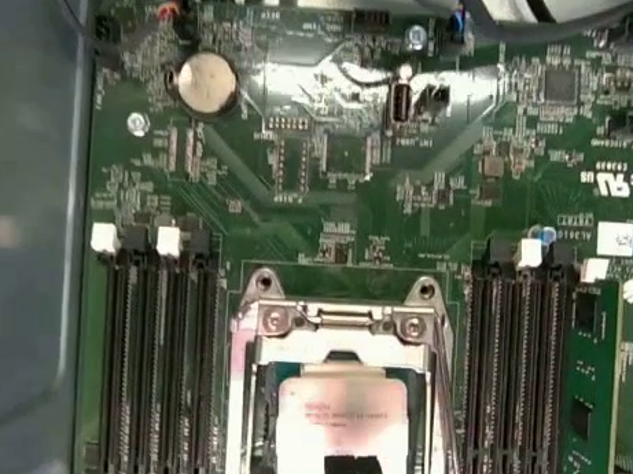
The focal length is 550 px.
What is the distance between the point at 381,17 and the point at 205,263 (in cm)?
10.3

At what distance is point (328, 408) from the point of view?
0.585 feet

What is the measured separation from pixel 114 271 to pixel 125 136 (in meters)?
0.047

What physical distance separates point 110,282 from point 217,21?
3.82 inches

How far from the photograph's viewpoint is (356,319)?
0.182m

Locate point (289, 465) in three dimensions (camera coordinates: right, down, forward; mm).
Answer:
(-9, 76, 178)

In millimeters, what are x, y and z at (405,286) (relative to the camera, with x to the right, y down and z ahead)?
(31, 17, 188)

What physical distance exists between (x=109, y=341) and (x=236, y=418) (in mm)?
51

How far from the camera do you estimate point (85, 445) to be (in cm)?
18.3

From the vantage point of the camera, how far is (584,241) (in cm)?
19.0

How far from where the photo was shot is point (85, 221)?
188 mm

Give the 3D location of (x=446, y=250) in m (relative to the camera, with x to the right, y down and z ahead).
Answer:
(0.045, 0.005, 0.189)

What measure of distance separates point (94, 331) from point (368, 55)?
0.134 metres

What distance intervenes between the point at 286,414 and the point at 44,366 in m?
0.077

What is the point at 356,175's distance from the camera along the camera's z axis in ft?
0.622

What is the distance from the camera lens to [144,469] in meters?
0.182

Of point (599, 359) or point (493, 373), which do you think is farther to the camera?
point (493, 373)

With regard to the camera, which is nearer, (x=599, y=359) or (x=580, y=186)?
(x=599, y=359)

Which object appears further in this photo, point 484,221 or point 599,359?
point 484,221

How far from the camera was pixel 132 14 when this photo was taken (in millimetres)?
191

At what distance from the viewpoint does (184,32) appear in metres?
0.185
